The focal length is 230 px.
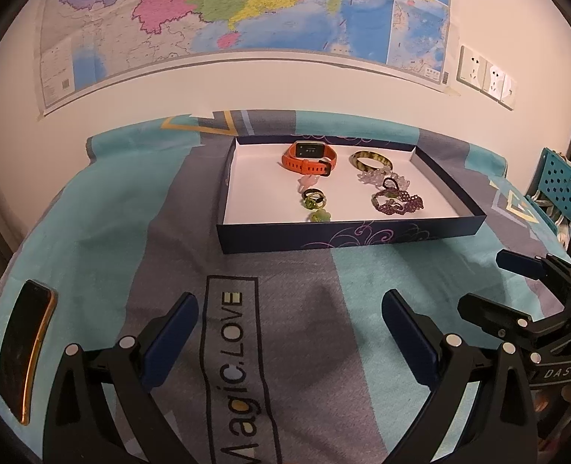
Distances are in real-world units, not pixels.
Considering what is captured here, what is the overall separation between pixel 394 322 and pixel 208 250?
151mm

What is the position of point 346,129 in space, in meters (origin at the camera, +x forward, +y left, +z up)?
(0.371, -0.109, 0.183)

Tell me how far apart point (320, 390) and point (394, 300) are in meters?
0.07

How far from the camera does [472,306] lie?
0.327ft

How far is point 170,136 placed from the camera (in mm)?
349

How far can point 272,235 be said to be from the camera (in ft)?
0.57

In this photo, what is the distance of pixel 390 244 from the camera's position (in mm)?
201

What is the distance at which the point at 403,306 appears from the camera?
89 mm

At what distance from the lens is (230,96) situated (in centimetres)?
33.7

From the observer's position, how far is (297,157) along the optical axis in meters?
0.31

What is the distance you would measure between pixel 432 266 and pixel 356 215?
9.4 centimetres

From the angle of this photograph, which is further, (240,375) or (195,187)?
(195,187)

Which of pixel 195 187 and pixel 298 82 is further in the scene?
pixel 298 82

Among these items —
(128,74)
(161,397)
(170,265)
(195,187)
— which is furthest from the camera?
(128,74)

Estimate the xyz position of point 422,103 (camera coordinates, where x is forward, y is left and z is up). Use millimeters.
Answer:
(347, -277, 259)

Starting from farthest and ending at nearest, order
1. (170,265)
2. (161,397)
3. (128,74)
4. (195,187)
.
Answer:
1. (128,74)
2. (195,187)
3. (170,265)
4. (161,397)

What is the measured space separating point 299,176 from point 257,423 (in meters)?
0.25

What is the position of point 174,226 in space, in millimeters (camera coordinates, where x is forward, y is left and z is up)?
(203, 107, 5)

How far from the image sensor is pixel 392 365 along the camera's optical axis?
0.12 meters

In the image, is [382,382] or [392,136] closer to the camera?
[382,382]

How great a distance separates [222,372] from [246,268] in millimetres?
83

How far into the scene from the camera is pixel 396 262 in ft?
0.61

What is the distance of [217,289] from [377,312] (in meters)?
0.12
